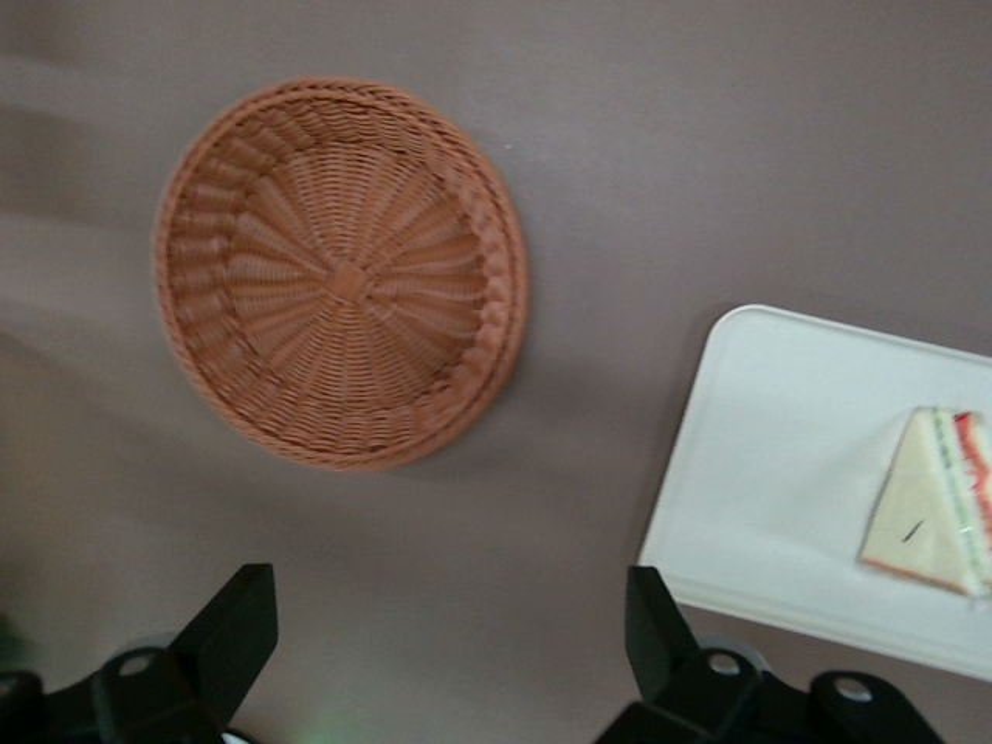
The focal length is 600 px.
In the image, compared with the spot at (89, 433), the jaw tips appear lower.
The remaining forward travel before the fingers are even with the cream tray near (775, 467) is 33 centimeters.
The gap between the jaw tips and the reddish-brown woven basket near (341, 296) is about 37 centimeters.
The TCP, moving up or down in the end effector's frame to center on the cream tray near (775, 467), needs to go 8 centimeters down.
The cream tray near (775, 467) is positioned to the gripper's right.
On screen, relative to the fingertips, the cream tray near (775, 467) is higher.
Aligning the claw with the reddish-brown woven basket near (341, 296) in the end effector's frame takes 12 centimeters left and 6 centimeters up.
